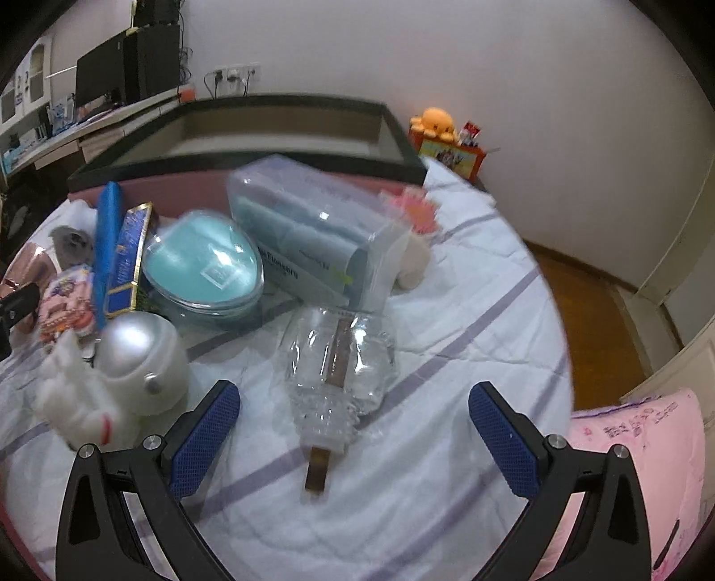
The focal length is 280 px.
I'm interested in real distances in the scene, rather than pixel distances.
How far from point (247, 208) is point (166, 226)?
0.232 ft

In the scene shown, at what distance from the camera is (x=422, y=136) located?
937 millimetres

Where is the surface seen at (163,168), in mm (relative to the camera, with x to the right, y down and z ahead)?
(-121, -89, 130)

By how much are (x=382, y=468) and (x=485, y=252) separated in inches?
6.75

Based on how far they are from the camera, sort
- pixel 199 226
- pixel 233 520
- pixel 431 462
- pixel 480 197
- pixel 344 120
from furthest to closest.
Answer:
pixel 344 120 → pixel 480 197 → pixel 199 226 → pixel 431 462 → pixel 233 520

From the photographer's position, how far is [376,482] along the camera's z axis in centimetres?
9.0

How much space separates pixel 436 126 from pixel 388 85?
1.039 feet

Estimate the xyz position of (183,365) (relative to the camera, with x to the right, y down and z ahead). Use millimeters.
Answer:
(-64, 22, 89)

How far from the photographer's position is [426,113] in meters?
0.908

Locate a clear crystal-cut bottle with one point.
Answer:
[342,362]

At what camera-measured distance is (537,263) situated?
4.885 feet

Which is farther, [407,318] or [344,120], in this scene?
[344,120]

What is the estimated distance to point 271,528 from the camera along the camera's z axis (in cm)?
7.3

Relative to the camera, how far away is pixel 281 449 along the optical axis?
9.4 cm

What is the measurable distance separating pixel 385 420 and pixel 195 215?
0.464ft

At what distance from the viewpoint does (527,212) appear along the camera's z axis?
1.352m

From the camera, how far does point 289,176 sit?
0.117 metres
